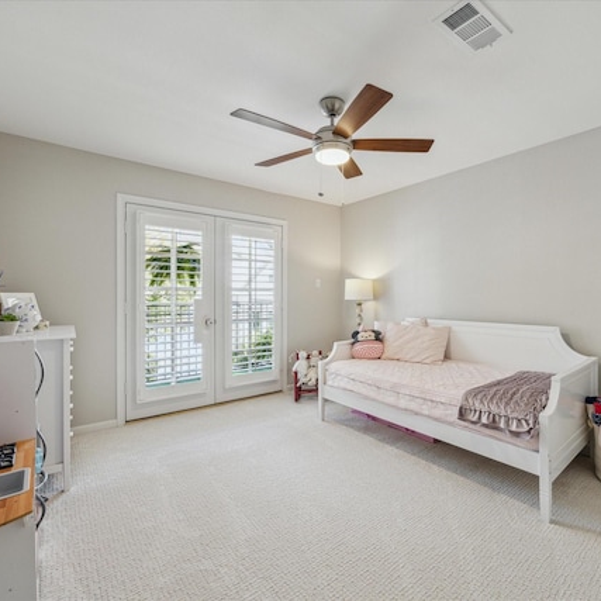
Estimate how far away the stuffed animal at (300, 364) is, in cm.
416.8
